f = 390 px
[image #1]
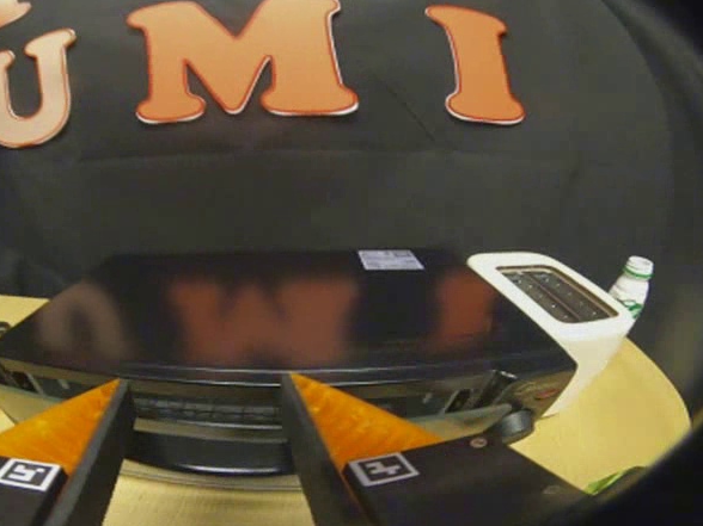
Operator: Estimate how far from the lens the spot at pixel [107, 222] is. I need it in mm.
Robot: 688
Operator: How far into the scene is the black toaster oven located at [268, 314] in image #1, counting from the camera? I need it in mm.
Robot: 244
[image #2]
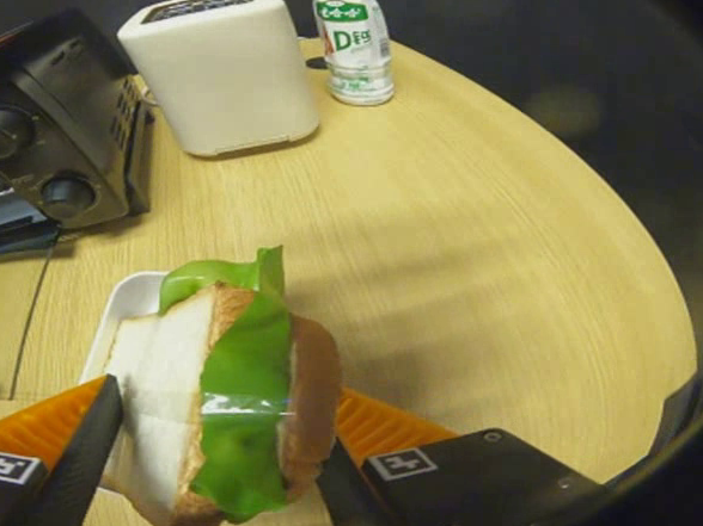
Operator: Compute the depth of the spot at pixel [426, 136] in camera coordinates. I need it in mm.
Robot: 318
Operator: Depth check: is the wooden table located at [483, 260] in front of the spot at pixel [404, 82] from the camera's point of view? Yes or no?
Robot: Yes
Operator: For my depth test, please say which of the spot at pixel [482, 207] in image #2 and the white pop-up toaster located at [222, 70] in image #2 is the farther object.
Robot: spot at pixel [482, 207] in image #2
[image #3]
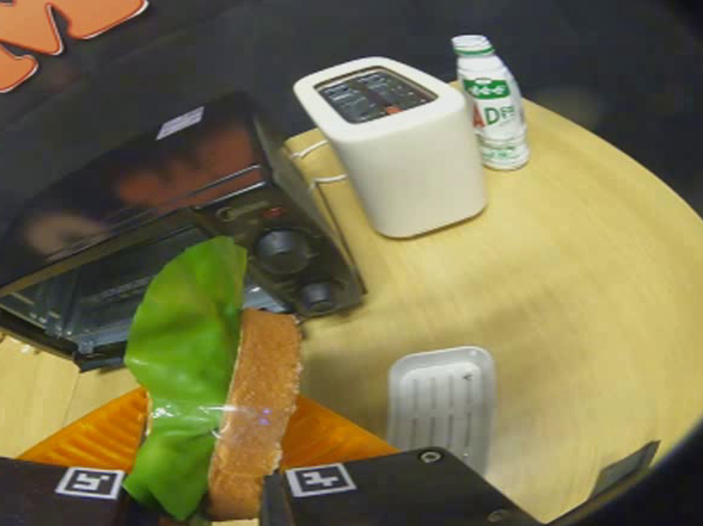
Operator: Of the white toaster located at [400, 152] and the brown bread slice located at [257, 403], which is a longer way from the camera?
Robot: white toaster
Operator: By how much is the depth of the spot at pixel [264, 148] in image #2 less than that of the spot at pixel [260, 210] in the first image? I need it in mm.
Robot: 409
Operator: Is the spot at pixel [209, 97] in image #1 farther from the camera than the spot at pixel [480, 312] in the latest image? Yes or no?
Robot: Yes
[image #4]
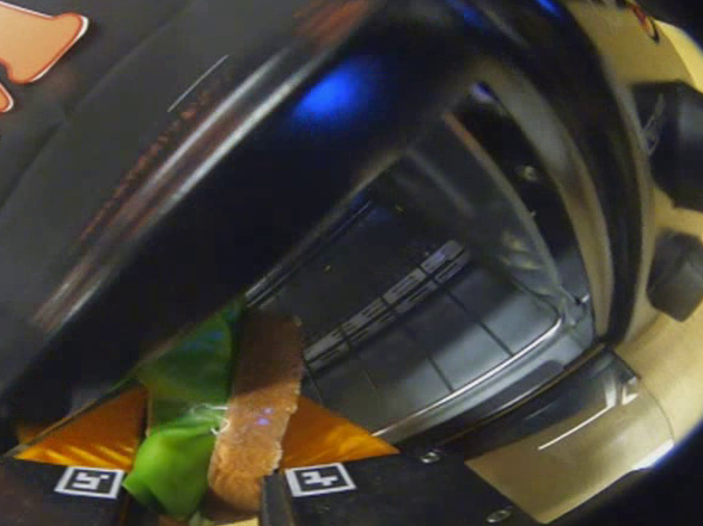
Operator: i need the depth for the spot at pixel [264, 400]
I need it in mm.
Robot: 89
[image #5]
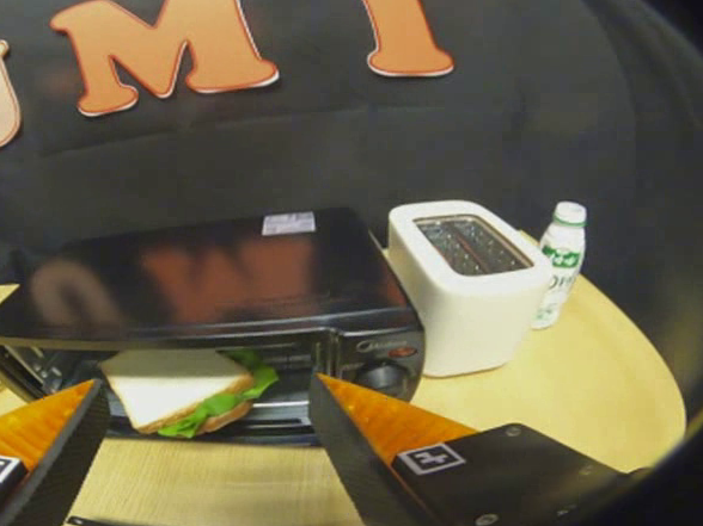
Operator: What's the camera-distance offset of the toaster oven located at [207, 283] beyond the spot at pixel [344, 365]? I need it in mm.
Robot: 49
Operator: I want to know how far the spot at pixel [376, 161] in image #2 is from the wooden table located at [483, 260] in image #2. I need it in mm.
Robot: 119
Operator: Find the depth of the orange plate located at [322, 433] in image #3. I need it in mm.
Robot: 98
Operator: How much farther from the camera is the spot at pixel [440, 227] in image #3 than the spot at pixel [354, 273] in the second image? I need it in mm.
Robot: 136
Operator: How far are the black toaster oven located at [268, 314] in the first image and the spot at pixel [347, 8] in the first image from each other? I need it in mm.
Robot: 656
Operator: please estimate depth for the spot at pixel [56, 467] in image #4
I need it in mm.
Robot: 53
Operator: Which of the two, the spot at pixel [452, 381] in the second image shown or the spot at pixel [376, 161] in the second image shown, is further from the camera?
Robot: spot at pixel [376, 161] in the second image shown
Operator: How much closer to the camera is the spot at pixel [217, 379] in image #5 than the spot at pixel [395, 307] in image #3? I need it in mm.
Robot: 49
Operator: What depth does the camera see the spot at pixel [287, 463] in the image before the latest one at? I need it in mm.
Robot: 81
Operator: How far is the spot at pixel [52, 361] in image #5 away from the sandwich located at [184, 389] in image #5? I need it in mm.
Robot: 147
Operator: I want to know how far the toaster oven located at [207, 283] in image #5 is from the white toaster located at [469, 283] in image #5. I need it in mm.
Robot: 209
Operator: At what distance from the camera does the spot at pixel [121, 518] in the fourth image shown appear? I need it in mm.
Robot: 48
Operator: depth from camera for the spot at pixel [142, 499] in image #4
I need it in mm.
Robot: 60
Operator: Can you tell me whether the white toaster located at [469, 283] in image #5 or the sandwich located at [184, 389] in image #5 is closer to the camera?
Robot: sandwich
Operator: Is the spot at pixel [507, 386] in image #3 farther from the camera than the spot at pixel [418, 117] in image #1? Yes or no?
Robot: No
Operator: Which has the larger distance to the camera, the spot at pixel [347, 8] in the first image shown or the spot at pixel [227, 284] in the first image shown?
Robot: spot at pixel [347, 8] in the first image shown
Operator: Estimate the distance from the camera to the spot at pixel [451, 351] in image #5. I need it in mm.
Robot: 349
